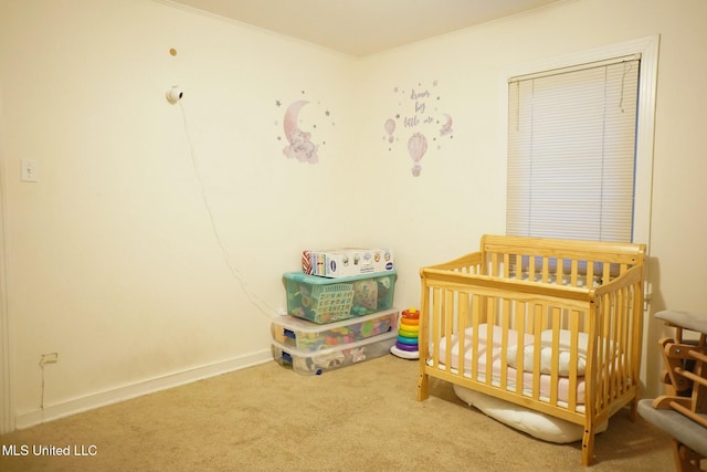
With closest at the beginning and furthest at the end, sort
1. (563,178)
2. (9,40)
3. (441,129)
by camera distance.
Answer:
(9,40) → (563,178) → (441,129)

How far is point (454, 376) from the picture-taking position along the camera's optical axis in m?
2.45

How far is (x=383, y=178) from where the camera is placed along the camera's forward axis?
11.9ft

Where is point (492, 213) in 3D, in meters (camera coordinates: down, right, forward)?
(-0.14, 0.88, 2.99)

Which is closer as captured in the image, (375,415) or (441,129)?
(375,415)

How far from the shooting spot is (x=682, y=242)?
7.57 feet

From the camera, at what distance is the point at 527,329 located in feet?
9.26

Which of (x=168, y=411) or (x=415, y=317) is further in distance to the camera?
(x=415, y=317)

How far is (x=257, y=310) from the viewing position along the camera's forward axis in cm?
322

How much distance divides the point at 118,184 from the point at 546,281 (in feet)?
7.86

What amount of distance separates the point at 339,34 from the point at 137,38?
1281 millimetres

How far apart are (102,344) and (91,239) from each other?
0.57m

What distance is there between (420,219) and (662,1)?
1818mm

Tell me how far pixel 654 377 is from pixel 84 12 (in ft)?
11.3

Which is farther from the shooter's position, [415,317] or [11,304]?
[415,317]

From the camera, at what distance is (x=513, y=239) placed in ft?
9.19

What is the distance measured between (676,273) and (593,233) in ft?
1.39

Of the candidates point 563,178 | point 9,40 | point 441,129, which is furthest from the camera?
point 441,129

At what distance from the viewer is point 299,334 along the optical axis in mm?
3012

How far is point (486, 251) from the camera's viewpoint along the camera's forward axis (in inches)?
116

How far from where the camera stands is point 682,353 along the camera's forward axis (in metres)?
1.61

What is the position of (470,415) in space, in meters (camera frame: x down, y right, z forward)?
(0.91, 0.60, 2.42)

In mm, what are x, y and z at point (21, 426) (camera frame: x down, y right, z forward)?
(907, -1585, 2262)
